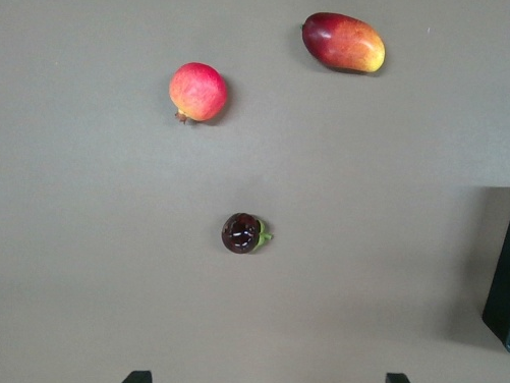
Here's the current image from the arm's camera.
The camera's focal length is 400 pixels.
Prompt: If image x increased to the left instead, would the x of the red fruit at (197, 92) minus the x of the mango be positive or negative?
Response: positive

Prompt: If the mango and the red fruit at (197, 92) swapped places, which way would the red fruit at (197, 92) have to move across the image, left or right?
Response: right

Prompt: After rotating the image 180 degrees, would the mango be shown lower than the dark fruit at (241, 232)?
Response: yes

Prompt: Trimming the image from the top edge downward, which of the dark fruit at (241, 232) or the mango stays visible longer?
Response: the dark fruit

